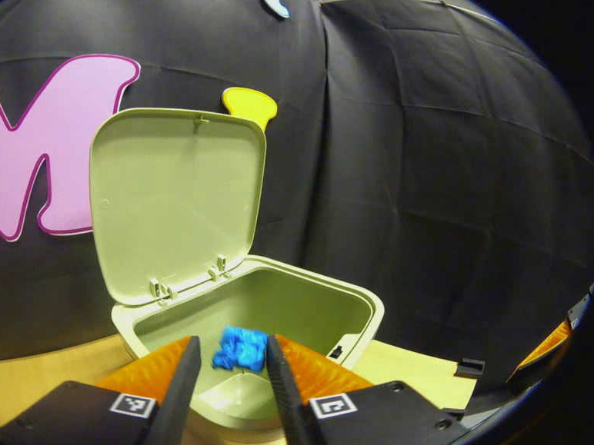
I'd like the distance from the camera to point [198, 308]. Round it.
Estimated at 24 cm.
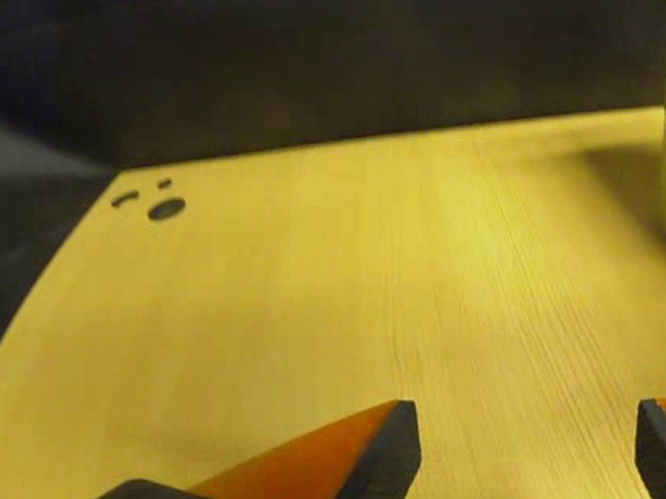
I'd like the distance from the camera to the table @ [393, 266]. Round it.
Estimated at 45 cm.
